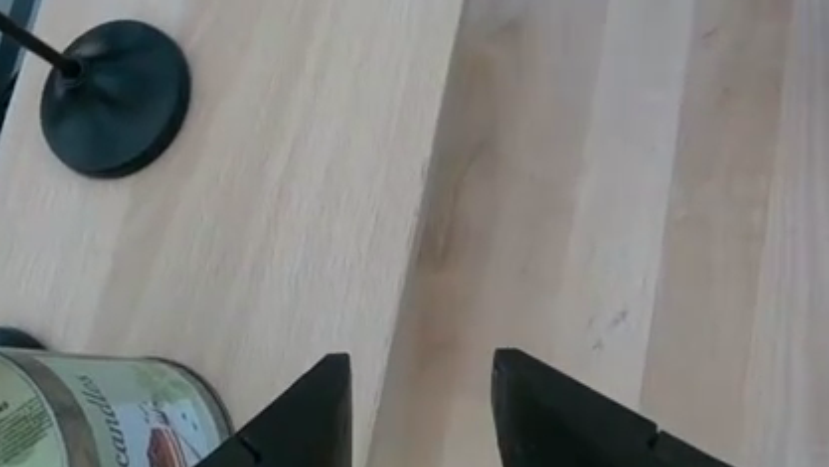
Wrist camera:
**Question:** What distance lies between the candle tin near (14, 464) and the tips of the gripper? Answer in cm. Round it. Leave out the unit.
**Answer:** 13

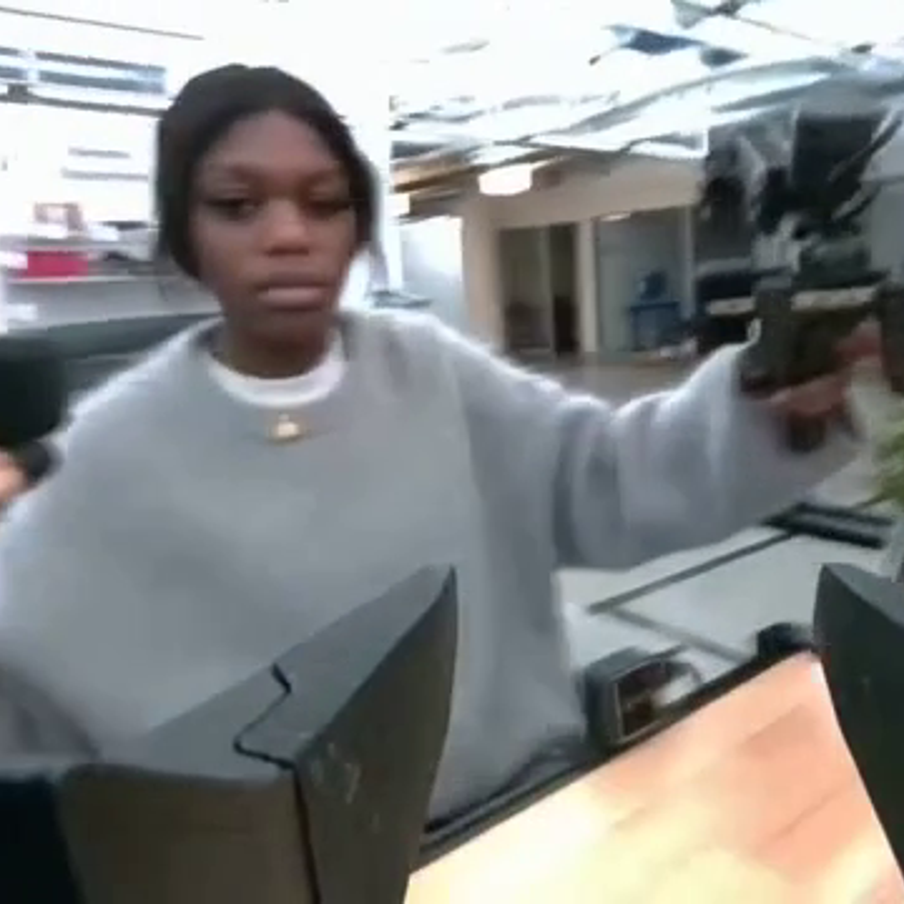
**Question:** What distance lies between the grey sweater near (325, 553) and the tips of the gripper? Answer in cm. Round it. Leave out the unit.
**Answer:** 44

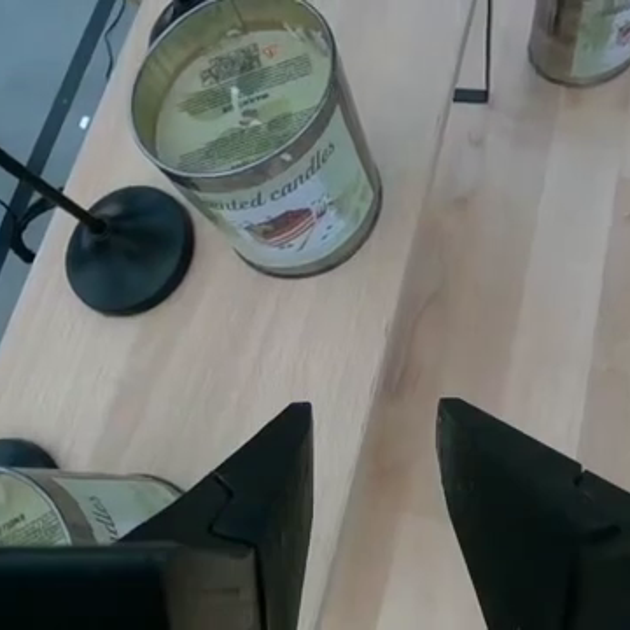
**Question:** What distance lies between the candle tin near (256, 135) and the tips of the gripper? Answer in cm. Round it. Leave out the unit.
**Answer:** 13

